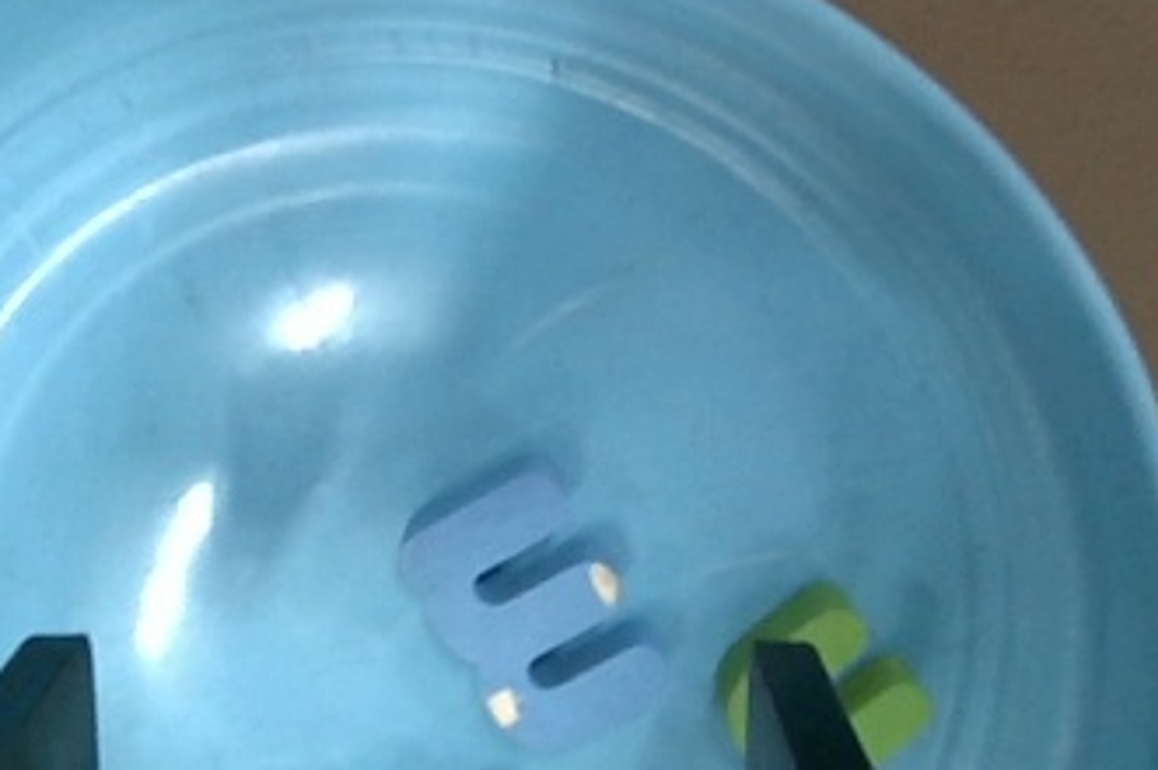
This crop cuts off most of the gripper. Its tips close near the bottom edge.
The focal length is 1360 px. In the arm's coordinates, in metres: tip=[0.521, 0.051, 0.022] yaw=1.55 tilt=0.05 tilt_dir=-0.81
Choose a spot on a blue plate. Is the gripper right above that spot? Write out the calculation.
Blue plate: at (271, 211)
Spot straight below the gripper: (436, 651)
Error right in the image ~ -0.020 m
Error up in the image ~ 0.062 m
Image right, in the arm's axes = (cos(yaw), sin(yaw)) = (cos(1.55), sin(1.55)) = (0.021, 1.000)
Image up, in the arm's axes = (-sin(yaw), cos(yaw)) = (-1.000, 0.021)
Move = error right * image right + error up * image up = -0.020 * (0.021, 1.000) + 0.062 * (-1.000, 0.021) = (-0.062, -0.019) m
Target = tip + move = (0.521, 0.051) + (-0.062, -0.019) = (0.459, 0.032) m
Length of the move = sqrt((-0.062)**2 + (-0.019)**2) = 0.065 m
Lined up (within 0.02 m)? 0.065 >= 0.02, so no
